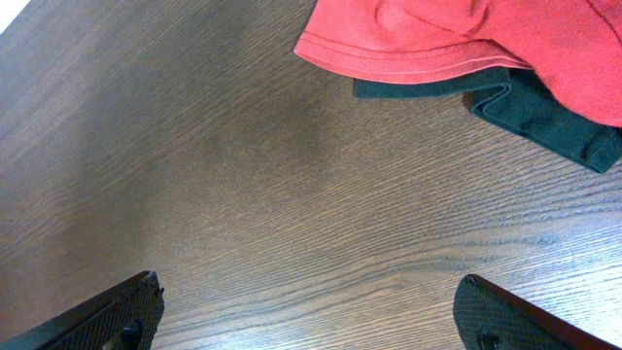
<question>If you stretched a string from the spot at <399, 227> straight to the spot at <361, 17>, how long would it be? Tell me briefly.</question>
<answer>About 14.8 cm apart.</answer>
<question>Looking at this photo, what's the depth of the spot at <550, 152>? Tell me briefly.</question>
<answer>Close to 18.6 cm.</answer>
<question>Estimate the camera's range to the spot at <399, 227>. Tell me briefly.</question>
<answer>About 22.0 cm.</answer>
<question>Camera distance of the spot at <254, 252>? Tell me briefly.</question>
<answer>26.5 cm or so.</answer>
<question>So how far away from us is the spot at <361, 17> in this picture? Tell me briefly.</question>
<answer>Roughly 21.8 cm from the viewpoint.</answer>
<question>Estimate depth: the spot at <422, 265>. Tell me briefly.</question>
<answer>Approximately 21.5 cm.</answer>
<question>The spot at <593, 16> is less than 40 cm from camera, true? Write 1 for yes and 0 for no.</question>
<answer>1</answer>
